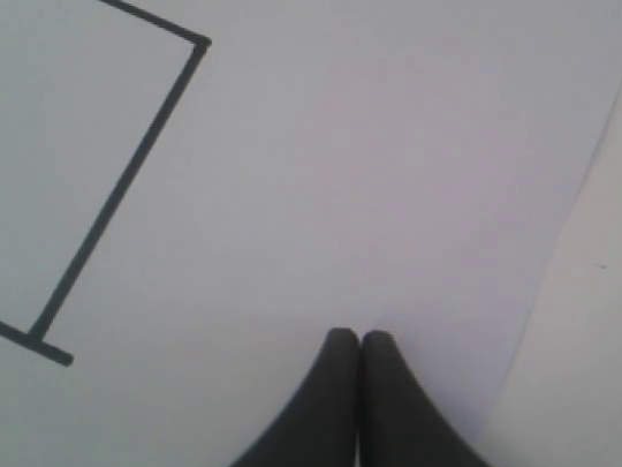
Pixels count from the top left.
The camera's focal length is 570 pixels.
With columns numbered from the right edge, is the column shift that would bring the small thin black-outlined square at 31,339 to the centre positive or negative?
=> negative
From the wrist camera's view, on which side of the gripper, left or right, could another object sit without sharing the small thin black-outlined square at 31,339's side?
=> right
